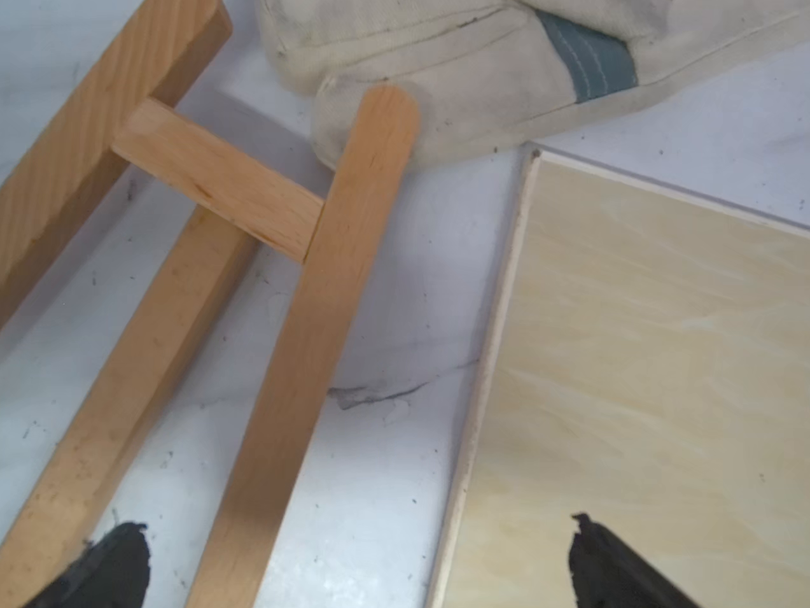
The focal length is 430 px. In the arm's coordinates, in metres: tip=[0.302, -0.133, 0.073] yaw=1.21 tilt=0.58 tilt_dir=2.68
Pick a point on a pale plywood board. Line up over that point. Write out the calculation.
Pale plywood board: at (735, 378)
Going straight down, the gripper lands at: (357, 478)
Offset right in the image ≈ 0.140 m
Offset up in the image ≈ 0.031 m
Image right, in the arm's axes = (cos(yaw), sin(yaw)) = (cos(1.21), sin(1.21)) = (0.353, 0.936)
Image up, in the arm's axes = (-sin(yaw), cos(yaw)) = (-0.936, 0.353)
Move = offset right · image right + offset up · image up = 0.140 · (0.353, 0.936) + 0.031 · (-0.936, 0.353) = (0.020, 0.142) m
Target = tip + move = (0.302, -0.133) + (0.020, 0.142) = (0.322, 0.009) m
Distance to move = √(0.020² + 0.142²) = 0.143 m
Lined up already (within 0.02 m)? 0.143 ≥ 0.02, so no
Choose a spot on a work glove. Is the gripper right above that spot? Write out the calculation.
Work glove: at (536, 33)
Going straight down, the gripper lands at: (357, 478)
Offset right in the image ≈ 0.062 m
Offset up in the image ≈ 0.145 m
Image right, in the arm's axes = (cos(yaw), sin(yaw)) = (cos(1.21), sin(1.21)) = (0.353, 0.936)
Image up, in the arm's axes = (-sin(yaw), cos(yaw)) = (-0.936, 0.353)
Move = offset right · image right + offset up · image up = 0.062 · (0.353, 0.936) + 0.145 · (-0.936, 0.353) = (-0.114, 0.109) m
Target = tip + move = (0.302, -0.133) + (-0.114, 0.109) = (0.188, -0.024) m
Distance to move = √((-0.114)² + 0.109²) = 0.158 m
Lined up (within 0.02 m)? 0.158 ≥ 0.02, so no
